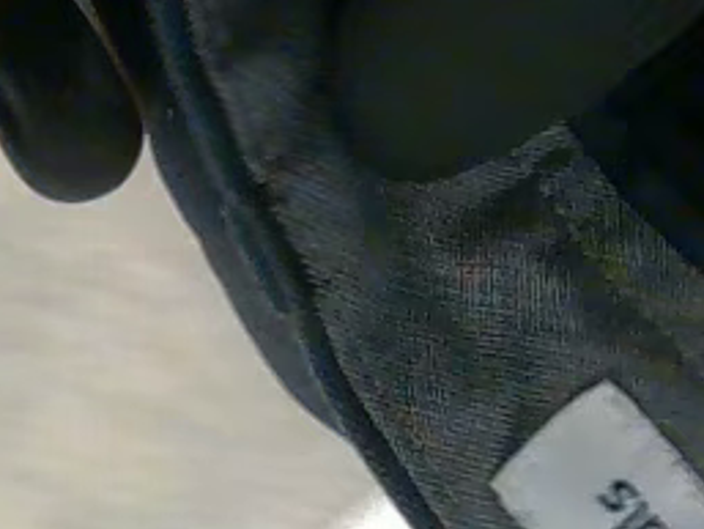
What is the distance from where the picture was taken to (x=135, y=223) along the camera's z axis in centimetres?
57.9

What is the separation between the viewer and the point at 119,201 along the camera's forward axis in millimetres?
577

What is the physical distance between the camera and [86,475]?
56.5 cm

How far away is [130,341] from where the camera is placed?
1.888ft

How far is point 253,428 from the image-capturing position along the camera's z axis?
23.50 inches

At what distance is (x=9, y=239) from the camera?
555 mm

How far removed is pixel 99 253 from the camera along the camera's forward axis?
1.876 ft

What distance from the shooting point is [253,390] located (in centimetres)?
59.8
